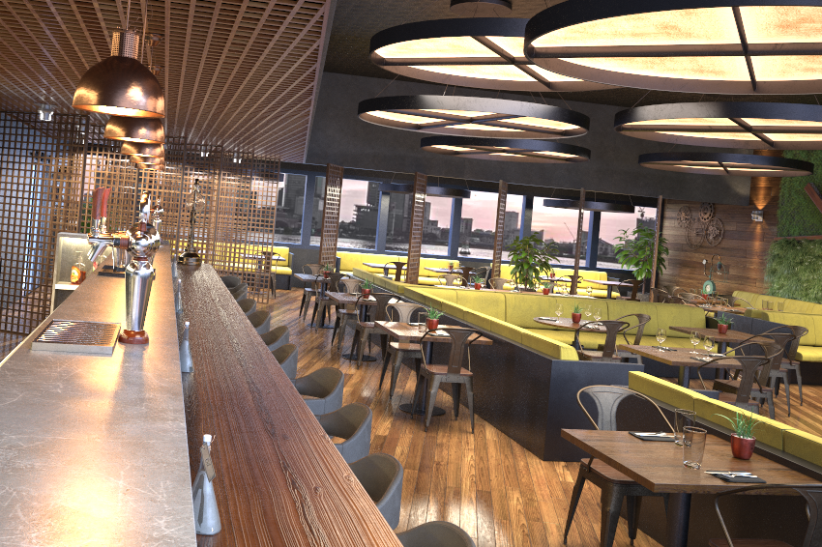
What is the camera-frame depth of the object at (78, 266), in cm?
789.7
